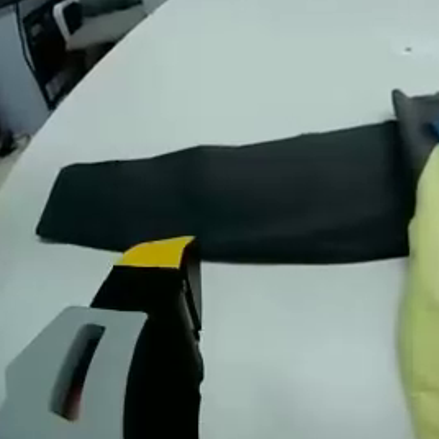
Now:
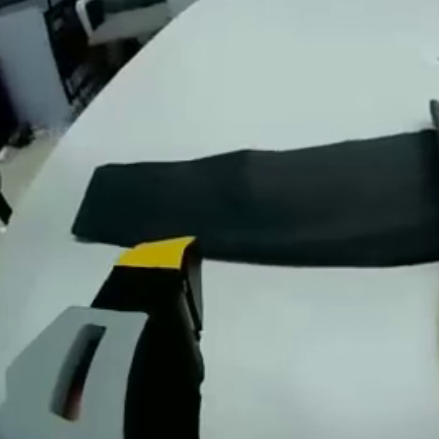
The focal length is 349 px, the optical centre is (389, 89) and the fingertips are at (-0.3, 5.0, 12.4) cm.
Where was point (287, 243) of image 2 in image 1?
[252, 239]
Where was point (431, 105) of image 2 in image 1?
[393, 95]
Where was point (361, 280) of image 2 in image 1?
[321, 278]
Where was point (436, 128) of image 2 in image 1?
[397, 119]
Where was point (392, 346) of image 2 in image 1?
[348, 346]
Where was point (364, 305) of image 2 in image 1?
[320, 303]
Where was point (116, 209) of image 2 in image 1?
[80, 209]
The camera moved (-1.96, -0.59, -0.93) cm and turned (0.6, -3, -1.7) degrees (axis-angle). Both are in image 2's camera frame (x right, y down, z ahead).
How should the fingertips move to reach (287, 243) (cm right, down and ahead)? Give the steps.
Match in image 1: (252, 239)
Lens distortion: too large to triangulate
Estimated depth ≈ 20.9 cm
Right of the camera ≈ -6.8 cm
Down from the camera ≈ 10.2 cm
From the fingertips = (right, down, depth) − fingertips = (-6.8, 10.2, 20.9) − (-0.3, 5.0, 12.4) = (-6.5, 5.2, 8.5) cm
Between the fingers? no
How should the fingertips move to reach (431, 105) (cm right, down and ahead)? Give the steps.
Match in image 1: (393, 95)
Lens distortion: small
Without the rotation = (393, 95) rotated by (-0.6, 3, 1.7) degrees = (411, 99)
Shift in x = 411 − 431 = -20 px
Pixels from centre = 411 − 389 = 22 px
Depth = (focal length × move right − pixels from centre × move ahead) / shift = (349 × (-1.96) − 22 × (-0.93)) / (-20) = (-684.04 − (-20.46)) / (-20) = -663.58 / (-20) = 33.2 cm
Right of the camera = (x − centre x) × depth / focal length = (431 − 389) × 33.2 / 349 = 4.0 cm
Down from the camera = (y − centre y) × depth / focal length = (105 − 89) × 33.2 / 349 = 1.5 cm
From the fingertips = (right, down, depth) − fingertips = (4.0, 1.5, 33.2) − (-0.3, 5.0, 12.4) = (4.3, -3.5, 20.8) cm
Between the fingers? no
